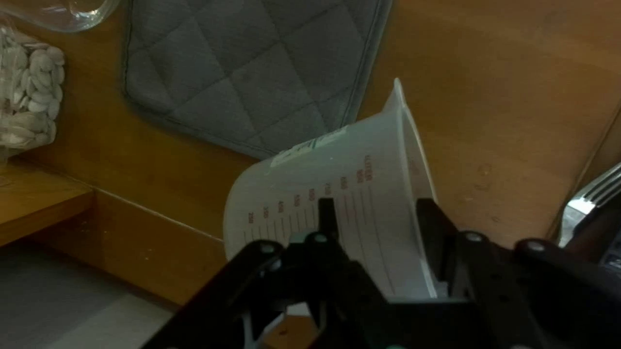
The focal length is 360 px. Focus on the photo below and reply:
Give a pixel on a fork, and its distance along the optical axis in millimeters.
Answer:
(581, 206), 256 millimeters

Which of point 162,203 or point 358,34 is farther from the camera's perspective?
point 162,203

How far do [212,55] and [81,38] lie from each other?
13.0 cm

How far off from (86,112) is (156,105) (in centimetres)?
7.7

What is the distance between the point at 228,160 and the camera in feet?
1.021

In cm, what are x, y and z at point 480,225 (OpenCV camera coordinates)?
(13.1, 3.8, 27.9)

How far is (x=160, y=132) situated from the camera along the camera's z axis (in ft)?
1.045

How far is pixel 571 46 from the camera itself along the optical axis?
24.4 cm

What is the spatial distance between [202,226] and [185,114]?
0.103 m

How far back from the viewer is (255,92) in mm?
286

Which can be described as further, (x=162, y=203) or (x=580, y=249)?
(x=162, y=203)

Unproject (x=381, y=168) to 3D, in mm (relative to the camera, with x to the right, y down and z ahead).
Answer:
(31, -4, 160)

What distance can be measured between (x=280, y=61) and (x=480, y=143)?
0.540 feet

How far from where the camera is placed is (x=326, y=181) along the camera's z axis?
17.4cm

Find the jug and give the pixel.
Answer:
(350, 160)

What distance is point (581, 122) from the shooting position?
9.89 inches

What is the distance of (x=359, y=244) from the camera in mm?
165

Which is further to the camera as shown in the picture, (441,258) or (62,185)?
(62,185)

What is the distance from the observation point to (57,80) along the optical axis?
1.067 ft
